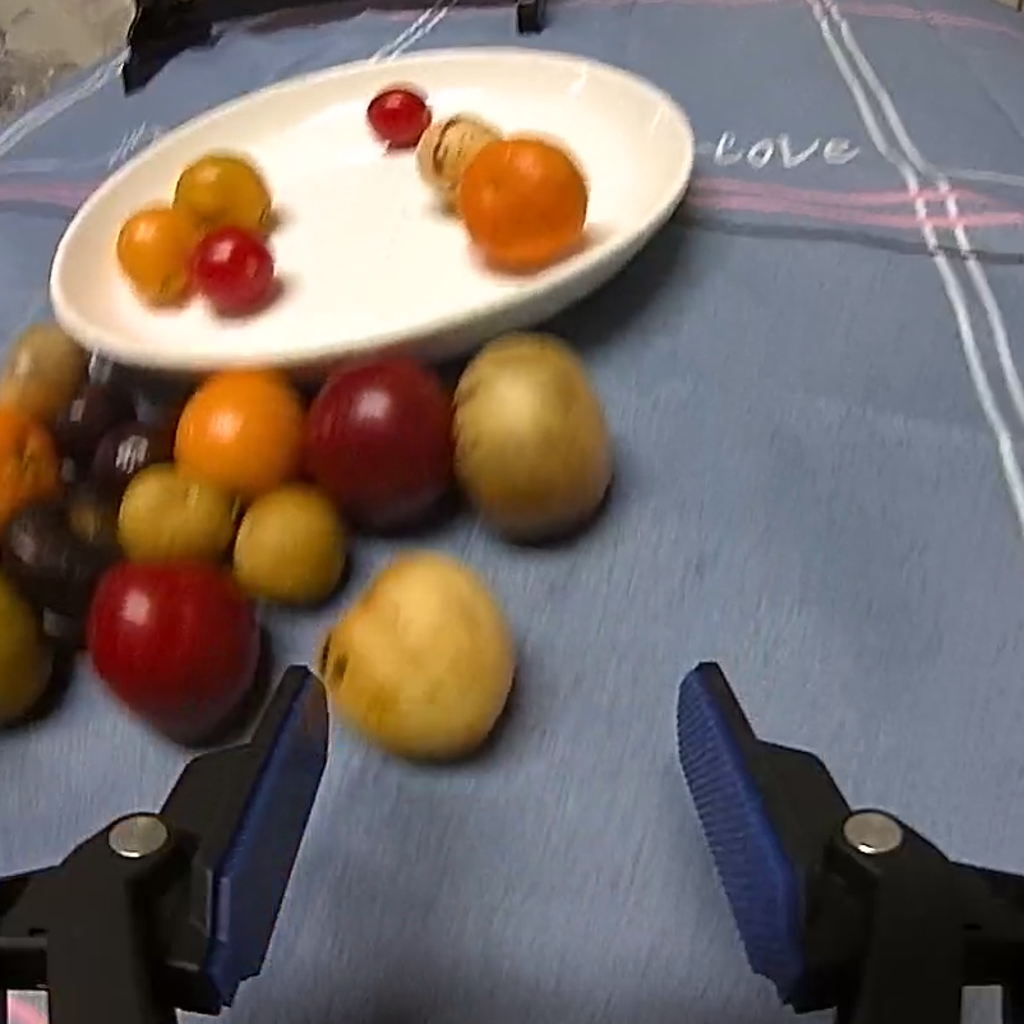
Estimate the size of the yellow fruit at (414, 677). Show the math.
Real size ≈ 3.7 cm
Edges: (364, 738), (488, 589)
Size in the image = √((488 - 364)² + (738 - 589)²) = 194 px
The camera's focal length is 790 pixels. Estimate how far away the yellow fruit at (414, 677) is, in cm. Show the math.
Depth = focal length · real size / size in the image = 790 · 3.7 / 194 = 15.1 cm
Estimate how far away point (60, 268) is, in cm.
26.3
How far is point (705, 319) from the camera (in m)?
0.243
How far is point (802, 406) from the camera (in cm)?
21.2
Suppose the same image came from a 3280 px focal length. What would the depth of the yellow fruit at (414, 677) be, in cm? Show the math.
Depth = focal length · real size / size in the image = 3280 · 3.7 / 194 = 62.6 cm
